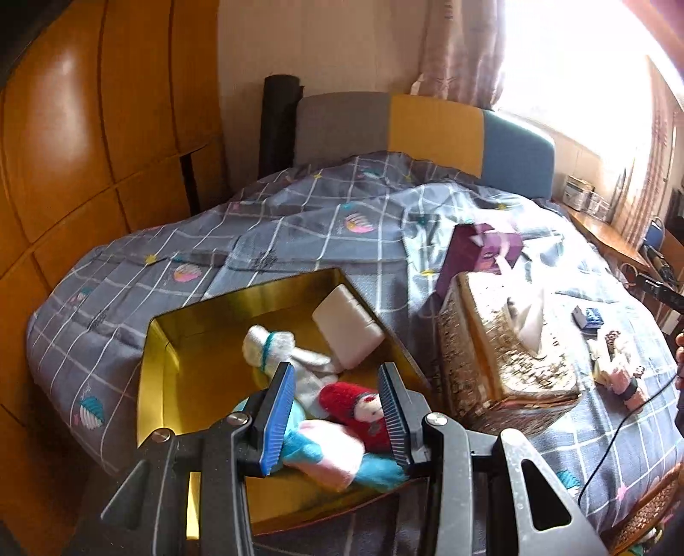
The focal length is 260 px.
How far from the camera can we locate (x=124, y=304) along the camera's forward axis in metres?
0.388

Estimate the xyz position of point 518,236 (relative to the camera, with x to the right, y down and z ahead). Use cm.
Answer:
(26.3, -9.0, 30.4)

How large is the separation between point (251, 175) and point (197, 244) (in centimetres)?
96.3

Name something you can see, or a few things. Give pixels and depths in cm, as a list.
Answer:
- purple box (483,248): 28.4 cm
- open gold box (205,324): 33.3 cm
- gold sequined tissue box (505,350): 18.2 cm
- white block (346,334): 30.0 cm
- white sock (273,347): 26.9 cm
- red doll (359,406): 22.0 cm

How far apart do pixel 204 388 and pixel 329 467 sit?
19.2 centimetres

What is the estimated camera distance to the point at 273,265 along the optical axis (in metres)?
0.457

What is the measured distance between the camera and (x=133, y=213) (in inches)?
28.26

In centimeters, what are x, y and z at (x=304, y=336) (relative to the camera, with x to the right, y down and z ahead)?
(-4.0, 4.9, 33.3)

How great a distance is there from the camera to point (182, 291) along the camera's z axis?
1.362ft

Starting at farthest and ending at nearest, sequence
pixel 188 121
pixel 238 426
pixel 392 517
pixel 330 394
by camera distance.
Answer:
1. pixel 188 121
2. pixel 330 394
3. pixel 392 517
4. pixel 238 426

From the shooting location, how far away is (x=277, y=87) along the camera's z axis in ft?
2.830

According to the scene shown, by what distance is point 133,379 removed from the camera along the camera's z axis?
271mm

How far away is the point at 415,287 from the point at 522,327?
213 mm

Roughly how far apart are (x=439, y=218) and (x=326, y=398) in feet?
1.675

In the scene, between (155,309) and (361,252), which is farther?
(361,252)

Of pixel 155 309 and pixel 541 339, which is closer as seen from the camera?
pixel 541 339

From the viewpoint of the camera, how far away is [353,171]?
74.2cm

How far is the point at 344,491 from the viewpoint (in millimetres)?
195
